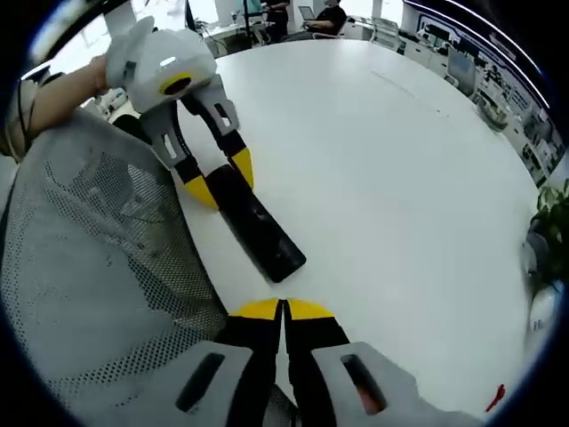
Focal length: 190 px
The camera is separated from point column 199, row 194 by 176 millimetres.
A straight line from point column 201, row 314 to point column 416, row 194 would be 282 millimetres long.
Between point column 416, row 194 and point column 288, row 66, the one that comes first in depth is point column 416, row 194.
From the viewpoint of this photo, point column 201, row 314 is 150 millimetres away.
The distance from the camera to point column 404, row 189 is 199 millimetres.
